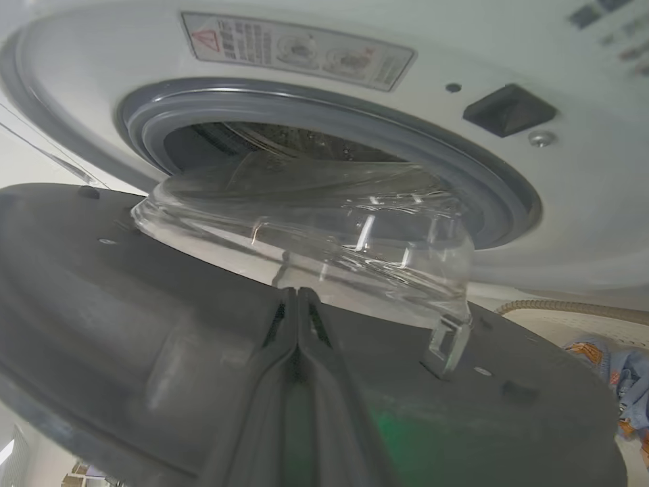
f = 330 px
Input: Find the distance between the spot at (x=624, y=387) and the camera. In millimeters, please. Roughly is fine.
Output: It's 393 mm away.
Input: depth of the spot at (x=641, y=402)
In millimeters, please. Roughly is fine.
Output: The depth is 387 mm.
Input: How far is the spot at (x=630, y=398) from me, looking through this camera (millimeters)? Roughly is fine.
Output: Close to 392 mm.
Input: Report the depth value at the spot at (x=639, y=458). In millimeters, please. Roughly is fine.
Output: Estimated at 398 mm.
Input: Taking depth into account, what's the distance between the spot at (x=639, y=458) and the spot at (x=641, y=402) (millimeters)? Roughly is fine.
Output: Estimated: 79 mm.
